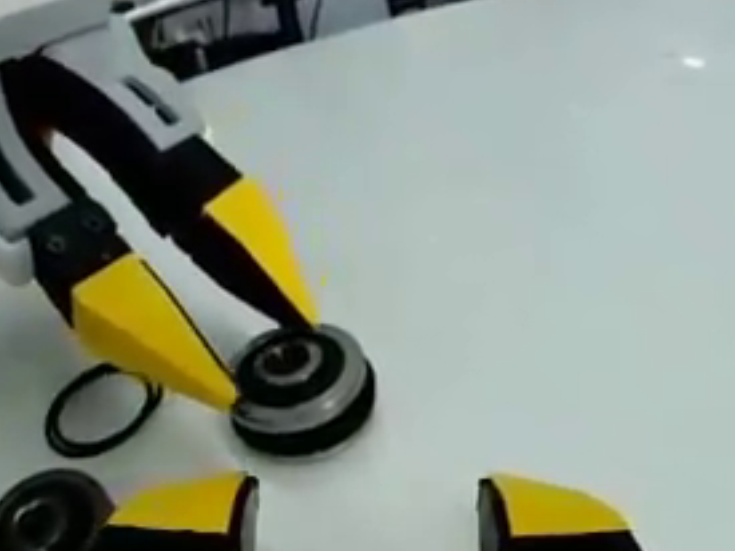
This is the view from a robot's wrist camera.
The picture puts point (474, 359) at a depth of 6.9 in.
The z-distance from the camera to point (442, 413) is 6.3 in.
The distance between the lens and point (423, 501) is 5.3 in.
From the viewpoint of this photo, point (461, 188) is 10.9 in away.
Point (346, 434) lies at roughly 5.9 in from the camera.
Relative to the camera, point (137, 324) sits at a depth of 5.3 in.
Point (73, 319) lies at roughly 5.3 in from the camera.
